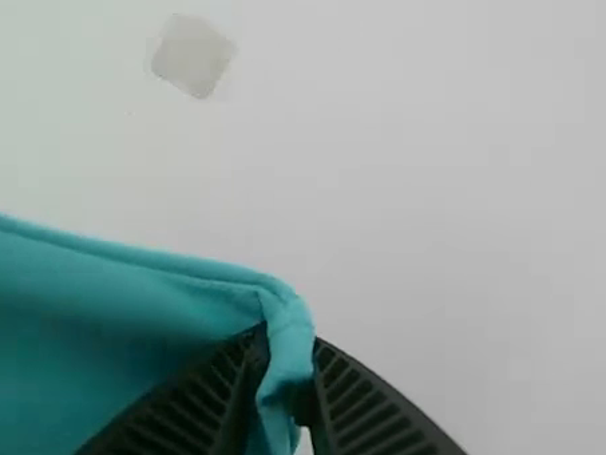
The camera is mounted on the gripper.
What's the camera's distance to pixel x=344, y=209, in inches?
22.6
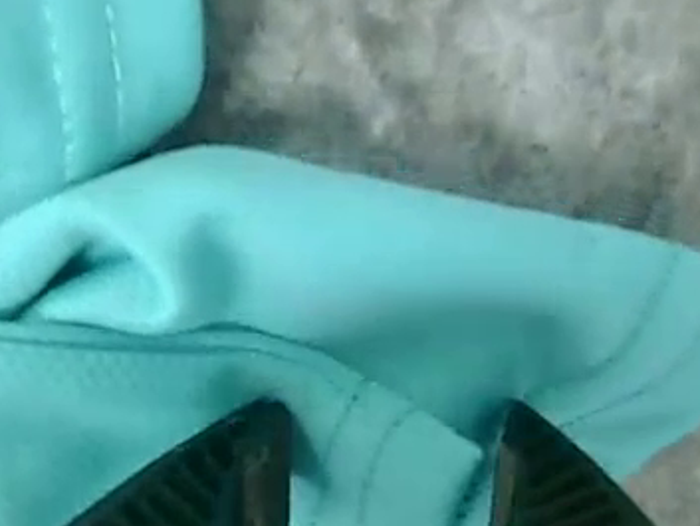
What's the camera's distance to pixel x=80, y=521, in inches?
3.9
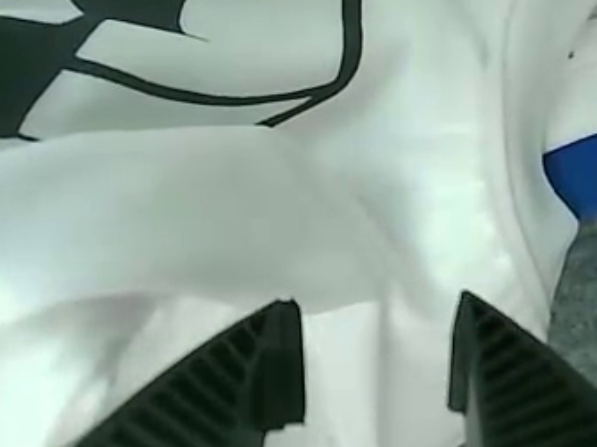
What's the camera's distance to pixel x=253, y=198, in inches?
5.8
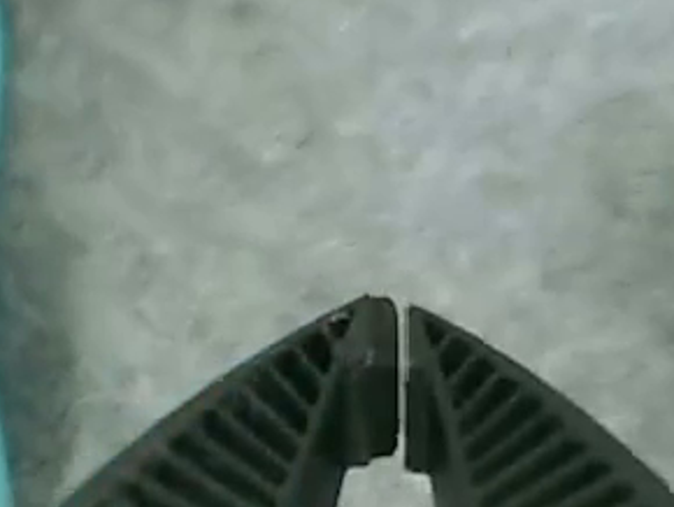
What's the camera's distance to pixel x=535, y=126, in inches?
8.2
